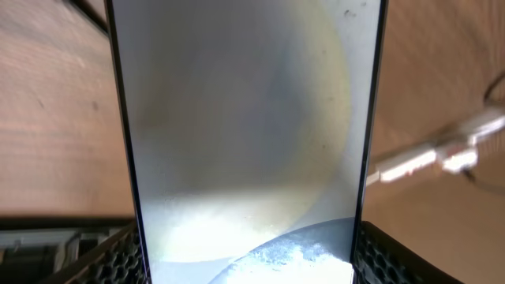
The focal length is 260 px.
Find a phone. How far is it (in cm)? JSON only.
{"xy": [248, 74], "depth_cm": 6.3}
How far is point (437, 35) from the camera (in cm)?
21.7
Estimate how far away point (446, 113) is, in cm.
36.3
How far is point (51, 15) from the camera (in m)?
0.133
